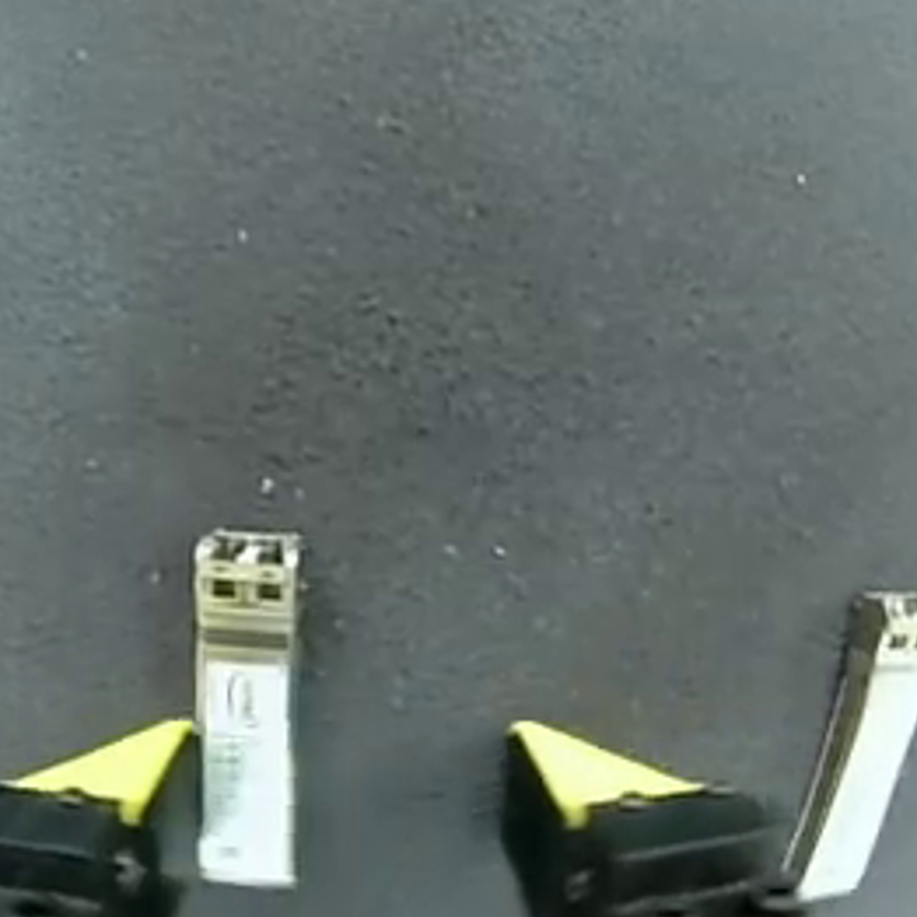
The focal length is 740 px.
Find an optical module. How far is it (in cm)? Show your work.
Pixel: (246, 715)
Edge pixels: (197, 708), (292, 708)
Size in pixels = 292 - 197 = 95 px
Actual size: about 1.4 cm
Depth = focal length * actual size / size in pixels = 740 * 1.4 / 95 = 10.9 cm
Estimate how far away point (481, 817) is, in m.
0.11
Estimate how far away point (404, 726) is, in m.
0.11
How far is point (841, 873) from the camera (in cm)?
9.6
